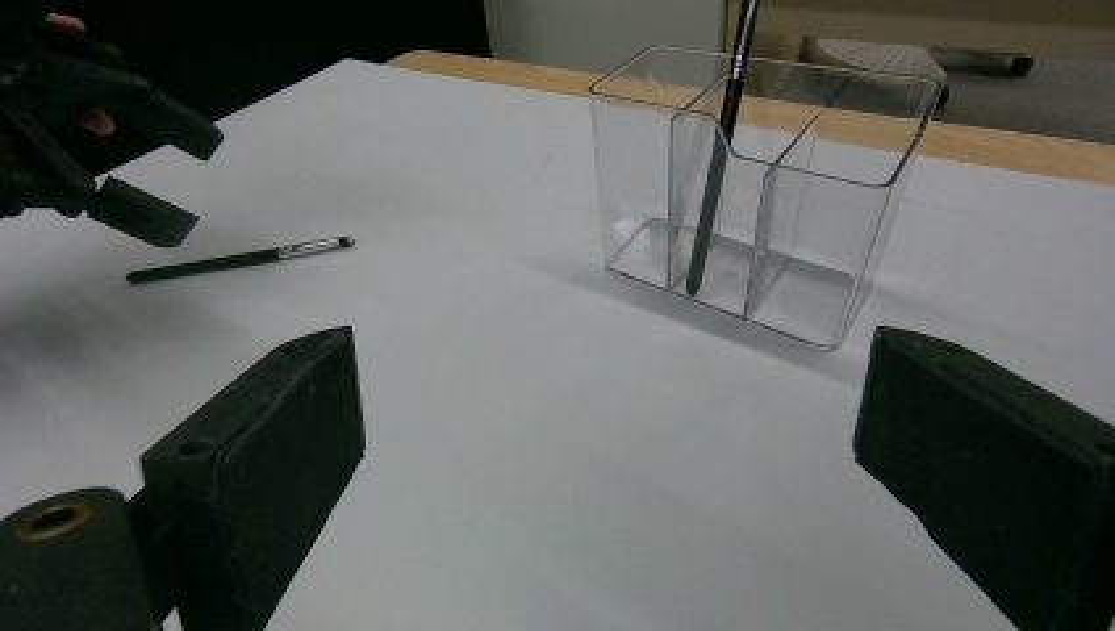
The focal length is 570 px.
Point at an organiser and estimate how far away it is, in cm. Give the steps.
Position in the image: (829, 124)
Endpoints: (592, 114), (890, 220)
Size in pixels = sqrt((890 - 592)^2 + (220 - 114)^2) = 316 px
True size ≈ 12.7 cm
Distance from the camera = focal length * true size / size in pixels = 570 * 12.7 / 316 = 22.9 cm
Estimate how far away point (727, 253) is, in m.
0.256
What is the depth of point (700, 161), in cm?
23.4
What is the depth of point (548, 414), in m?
0.250
